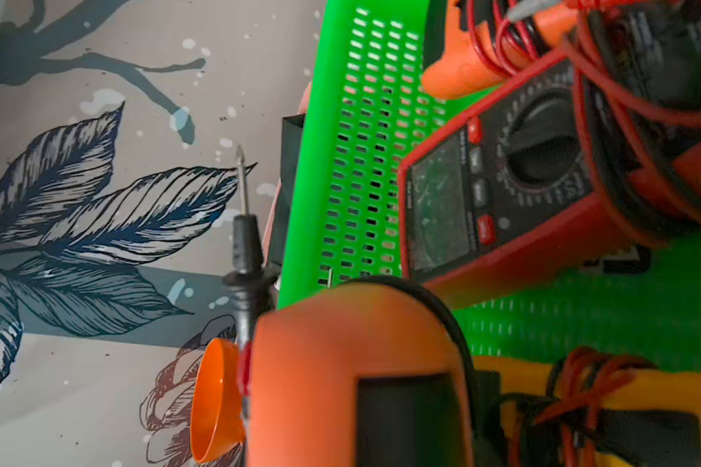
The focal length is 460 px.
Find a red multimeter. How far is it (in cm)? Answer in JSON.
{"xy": [550, 179], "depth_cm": 17.7}
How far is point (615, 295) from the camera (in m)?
0.20
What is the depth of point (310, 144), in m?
0.28
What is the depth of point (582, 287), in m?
0.21
